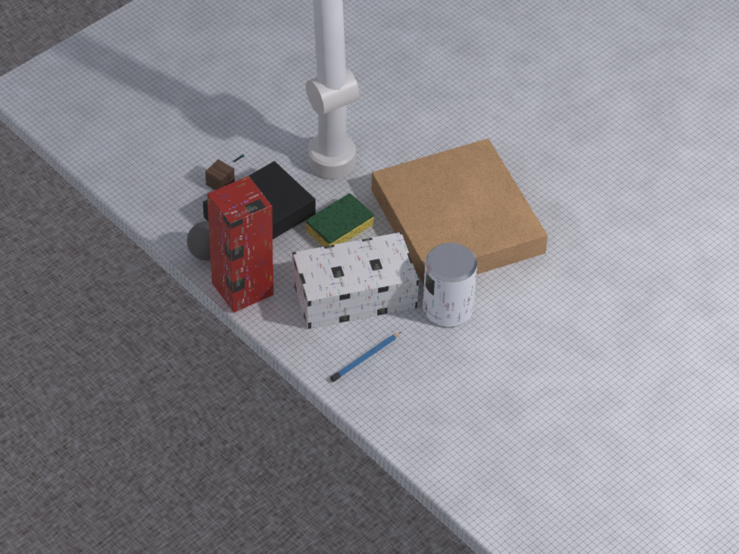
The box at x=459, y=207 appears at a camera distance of 340 cm.
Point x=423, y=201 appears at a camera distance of 340 cm.
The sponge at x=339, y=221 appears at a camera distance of 339 cm.
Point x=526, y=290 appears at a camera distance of 335 cm.
